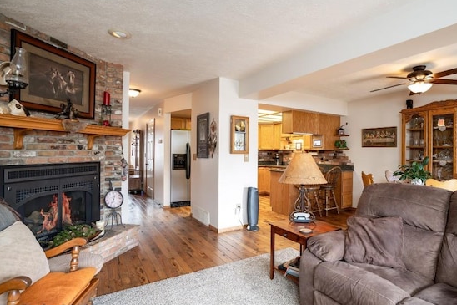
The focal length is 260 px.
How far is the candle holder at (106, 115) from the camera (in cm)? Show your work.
Endpoints: (107, 105), (104, 126)
Physical size: about 27.5 cm
Size in pixels = sqrt((107 - 104)^2 + (126 - 105)^2) = 21 px
Depth = focal length * physical size / size in pixels = 260 * 27.5 / 21 = 340.5 cm
